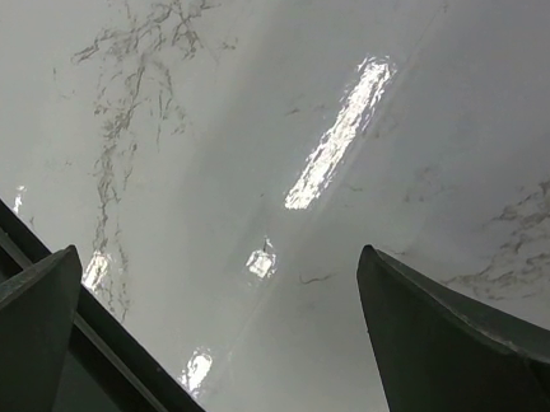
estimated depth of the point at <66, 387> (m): 0.243
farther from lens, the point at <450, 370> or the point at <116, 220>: point at <116, 220>
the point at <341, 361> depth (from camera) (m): 0.181
